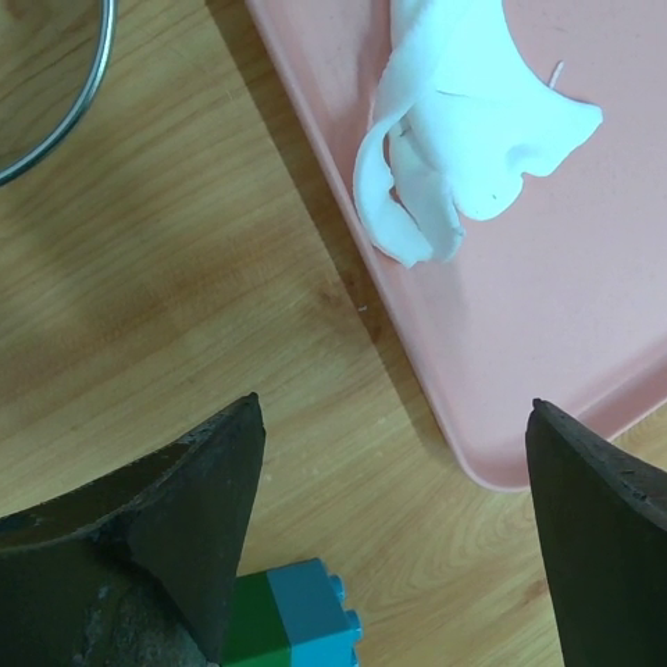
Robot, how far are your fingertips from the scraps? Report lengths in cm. 7.1 centimeters
